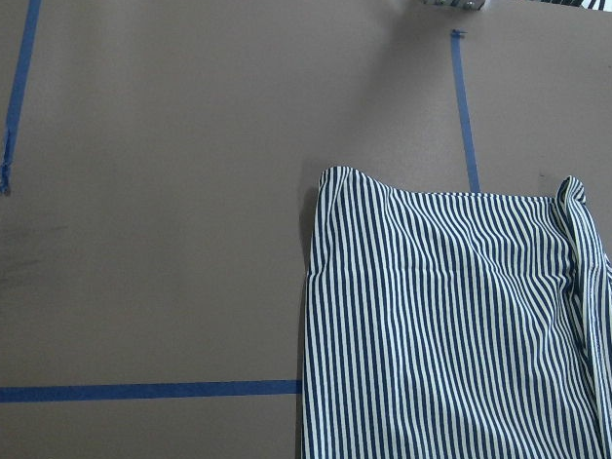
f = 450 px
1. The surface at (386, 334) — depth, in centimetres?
35.9 cm
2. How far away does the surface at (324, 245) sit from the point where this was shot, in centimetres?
37.4 cm
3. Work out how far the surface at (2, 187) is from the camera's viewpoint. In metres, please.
0.347 m
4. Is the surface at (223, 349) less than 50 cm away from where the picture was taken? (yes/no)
yes
